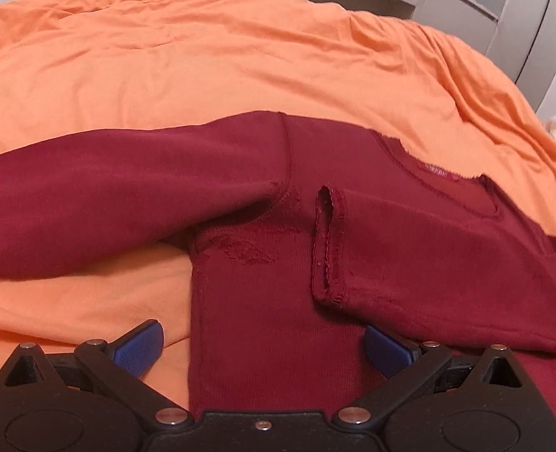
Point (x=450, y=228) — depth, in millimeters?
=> 199 millimeters or so.
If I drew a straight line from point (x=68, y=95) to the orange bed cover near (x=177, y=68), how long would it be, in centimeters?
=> My estimate is 15.1 centimeters.
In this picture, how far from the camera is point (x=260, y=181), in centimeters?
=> Approximately 19.8 centimeters.
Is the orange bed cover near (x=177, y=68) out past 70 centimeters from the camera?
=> No
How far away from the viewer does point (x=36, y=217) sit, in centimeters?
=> Its depth is about 13.5 centimeters.
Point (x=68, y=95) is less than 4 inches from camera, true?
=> No
